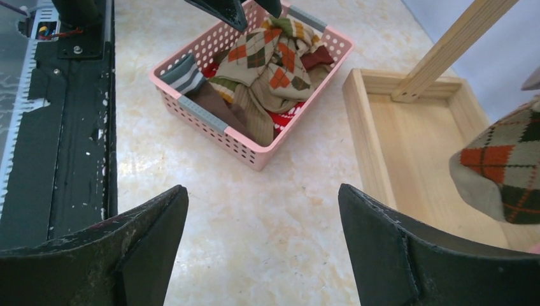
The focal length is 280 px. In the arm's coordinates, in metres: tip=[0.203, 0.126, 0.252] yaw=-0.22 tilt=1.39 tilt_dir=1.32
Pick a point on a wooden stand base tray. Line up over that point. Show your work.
Wooden stand base tray: pixel (409, 135)
Spot straight below the gripper: (234, 262)
Offset right in the image: about 0.304 m
Offset up in the image: about 0.224 m
Image right, in the arm's axes = (cos(yaw), sin(yaw)) = (cos(-0.22), sin(-0.22)) = (0.976, -0.218)
Image up, in the arm's axes = (-sin(yaw), cos(yaw)) = (0.218, 0.976)
Move = offset right * image right + offset up * image up = 0.304 * (0.976, -0.218) + 0.224 * (0.218, 0.976) = (0.346, 0.152) m
New position = tip + move = (0.203, 0.126) + (0.346, 0.152) = (0.549, 0.278) m
Distance to move = sqrt(0.346^2 + 0.152^2) = 0.378 m
Lined up already (within 0.02 m)? 0.378 >= 0.02, so no
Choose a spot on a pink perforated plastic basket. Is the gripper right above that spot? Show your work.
Pink perforated plastic basket: pixel (218, 39)
Spot straight below the gripper: (234, 262)
Offset right in the image: about -0.053 m
Offset up in the image: about 0.352 m
Image right, in the arm's axes = (cos(yaw), sin(yaw)) = (cos(-0.22), sin(-0.22)) = (0.976, -0.218)
Image up, in the arm's axes = (-sin(yaw), cos(yaw)) = (0.218, 0.976)
Move = offset right * image right + offset up * image up = -0.053 * (0.976, -0.218) + 0.352 * (0.218, 0.976) = (0.025, 0.355) m
New position = tip + move = (0.203, 0.126) + (0.025, 0.355) = (0.228, 0.481) m
Distance to move = sqrt(0.025^2 + 0.355^2) = 0.356 m
Lined up (within 0.02 m)? 0.356 >= 0.02, so no
